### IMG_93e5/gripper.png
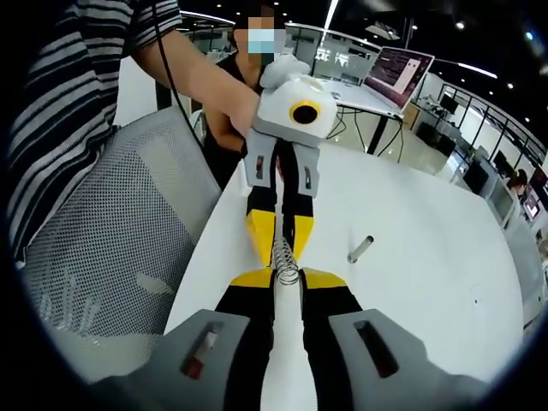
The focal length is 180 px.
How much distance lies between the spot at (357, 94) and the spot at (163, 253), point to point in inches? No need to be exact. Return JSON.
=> {"value_in": 27}
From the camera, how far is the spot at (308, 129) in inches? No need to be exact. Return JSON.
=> {"value_in": 6}
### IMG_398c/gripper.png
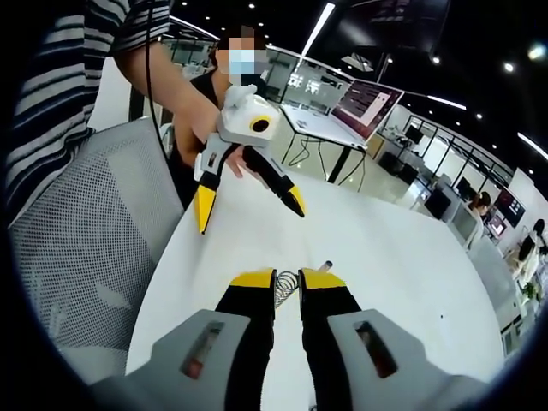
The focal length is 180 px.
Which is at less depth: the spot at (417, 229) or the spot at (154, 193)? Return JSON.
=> {"value": "spot at (154, 193)"}
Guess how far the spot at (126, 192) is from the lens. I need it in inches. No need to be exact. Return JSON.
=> {"value_in": 7}
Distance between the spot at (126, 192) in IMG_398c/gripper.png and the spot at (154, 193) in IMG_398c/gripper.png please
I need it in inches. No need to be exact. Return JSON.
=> {"value_in": 2}
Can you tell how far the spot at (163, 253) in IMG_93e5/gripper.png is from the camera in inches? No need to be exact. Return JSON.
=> {"value_in": 8}
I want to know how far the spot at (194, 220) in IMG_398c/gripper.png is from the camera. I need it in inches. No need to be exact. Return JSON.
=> {"value_in": 11}
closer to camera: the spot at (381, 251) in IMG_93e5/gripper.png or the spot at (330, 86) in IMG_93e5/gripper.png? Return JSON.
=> {"value": "spot at (381, 251) in IMG_93e5/gripper.png"}
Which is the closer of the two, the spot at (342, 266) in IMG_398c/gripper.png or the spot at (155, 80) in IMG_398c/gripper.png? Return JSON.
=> {"value": "spot at (155, 80) in IMG_398c/gripper.png"}
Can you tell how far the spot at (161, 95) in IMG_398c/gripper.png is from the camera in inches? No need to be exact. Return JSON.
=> {"value_in": 8}
